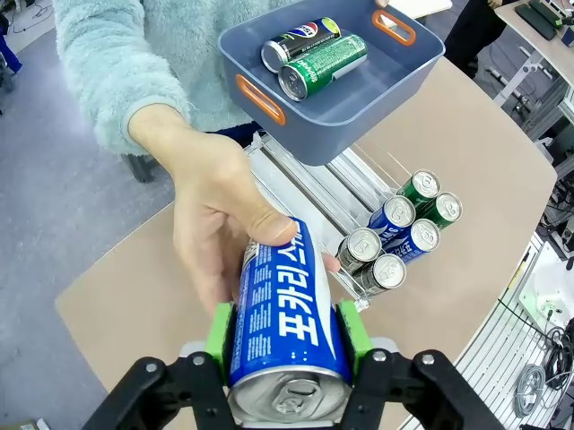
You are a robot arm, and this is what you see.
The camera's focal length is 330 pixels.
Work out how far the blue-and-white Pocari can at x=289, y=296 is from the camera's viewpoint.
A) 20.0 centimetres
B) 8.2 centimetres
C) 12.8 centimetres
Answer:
C) 12.8 centimetres
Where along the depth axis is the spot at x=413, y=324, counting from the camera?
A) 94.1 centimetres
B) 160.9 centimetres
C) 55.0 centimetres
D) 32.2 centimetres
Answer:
C) 55.0 centimetres
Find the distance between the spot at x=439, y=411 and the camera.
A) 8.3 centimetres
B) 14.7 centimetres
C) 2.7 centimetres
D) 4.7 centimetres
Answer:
A) 8.3 centimetres
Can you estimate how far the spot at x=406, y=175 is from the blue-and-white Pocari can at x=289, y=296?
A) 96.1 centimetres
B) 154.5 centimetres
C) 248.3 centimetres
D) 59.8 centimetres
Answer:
D) 59.8 centimetres
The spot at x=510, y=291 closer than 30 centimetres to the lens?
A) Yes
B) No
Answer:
B) No
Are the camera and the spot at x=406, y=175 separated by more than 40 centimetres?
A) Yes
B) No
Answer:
A) Yes
